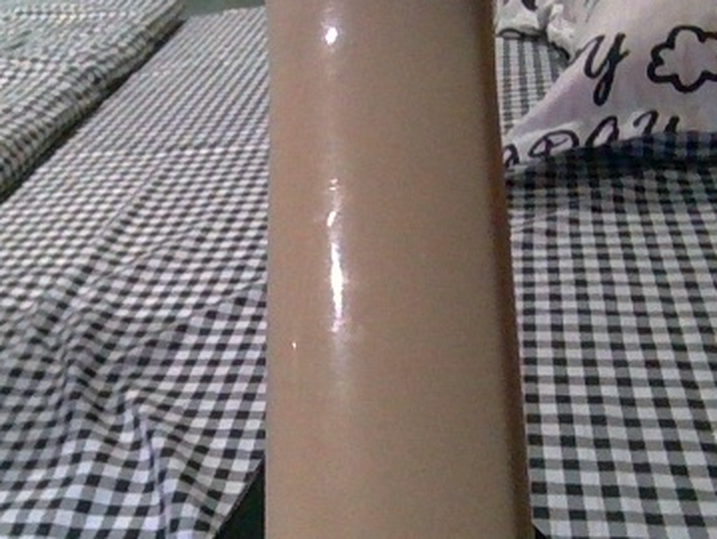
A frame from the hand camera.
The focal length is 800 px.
For the point at (8, 8) and the pale handle at (388, 202), whose distance to the camera is larger?
point at (8, 8)
Tell me whether the point at (322, 212) is closer to the camera than the point at (702, 110). True or false?
True.
How far back from the lens is the point at (190, 168), in centimetres? Digits only.
98
Estimate depth: the point at (494, 528). Report lengths in centimetres. Digits only.
7
As seen in the photo, which lies farther from the camera: the point at (708, 230) or the point at (342, 278)?
point at (708, 230)
How far apart are the point at (494, 528) and the pale handle at (388, 202) in real space, point to point, in centimetres? Digits only.
3
